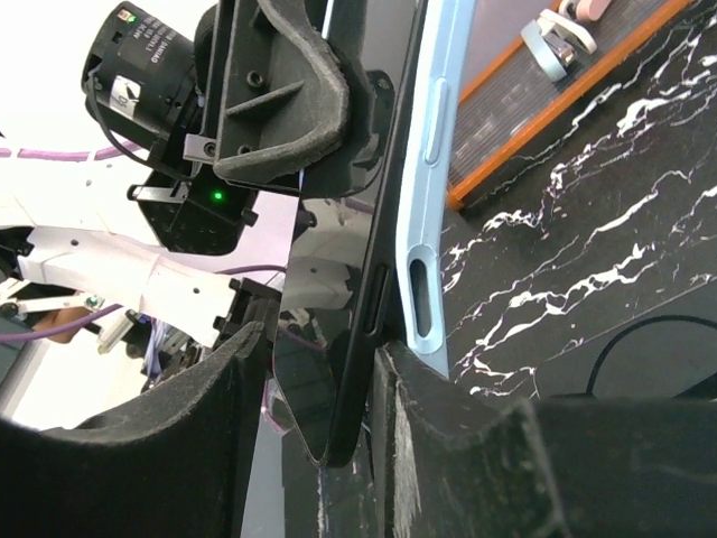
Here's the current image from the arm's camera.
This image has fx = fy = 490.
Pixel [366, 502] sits 41.9 cm from the camera.
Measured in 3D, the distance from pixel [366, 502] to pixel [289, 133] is 35.9 cm.
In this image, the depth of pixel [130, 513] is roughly 5.6 cm.
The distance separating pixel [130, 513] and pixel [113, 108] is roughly 25.9 cm.
